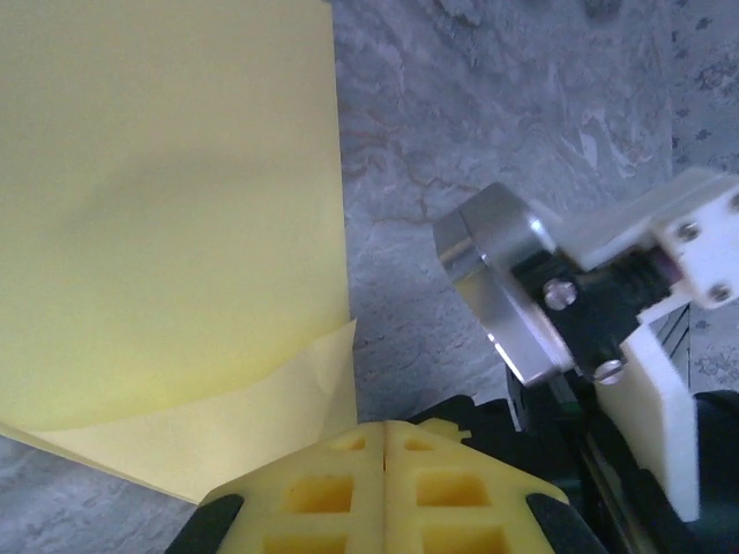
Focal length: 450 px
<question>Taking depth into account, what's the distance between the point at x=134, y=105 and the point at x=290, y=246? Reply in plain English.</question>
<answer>Straight-line distance, the point at x=134, y=105 to the point at x=290, y=246: 5.5 cm.</answer>
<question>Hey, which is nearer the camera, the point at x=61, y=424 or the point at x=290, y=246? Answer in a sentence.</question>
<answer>The point at x=61, y=424 and the point at x=290, y=246 differ in depth, and the closer of them is the point at x=61, y=424.</answer>
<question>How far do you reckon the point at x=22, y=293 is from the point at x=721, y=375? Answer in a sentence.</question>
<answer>The Euclidean distance from the point at x=22, y=293 to the point at x=721, y=375 measures 69.0 cm.</answer>
